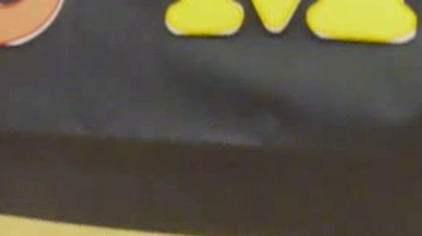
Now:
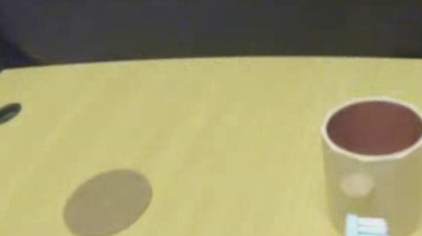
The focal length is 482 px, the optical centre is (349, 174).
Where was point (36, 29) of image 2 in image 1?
[0, 179]
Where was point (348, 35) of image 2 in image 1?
[273, 222]
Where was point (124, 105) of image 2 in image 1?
out of view
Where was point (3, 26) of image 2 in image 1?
out of view
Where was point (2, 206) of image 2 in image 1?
out of view
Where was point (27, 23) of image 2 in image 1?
out of view
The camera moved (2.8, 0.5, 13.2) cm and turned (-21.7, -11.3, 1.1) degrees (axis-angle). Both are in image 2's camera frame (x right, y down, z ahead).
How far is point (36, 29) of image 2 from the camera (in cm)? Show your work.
In image 1: (0, 179)
Lens distortion: too large to triangulate
Estimated depth ≈ 61.9 cm
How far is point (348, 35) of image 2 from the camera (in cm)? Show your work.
In image 1: (273, 222)
Lens distortion: too large to triangulate
Estimated depth ≈ 58.3 cm
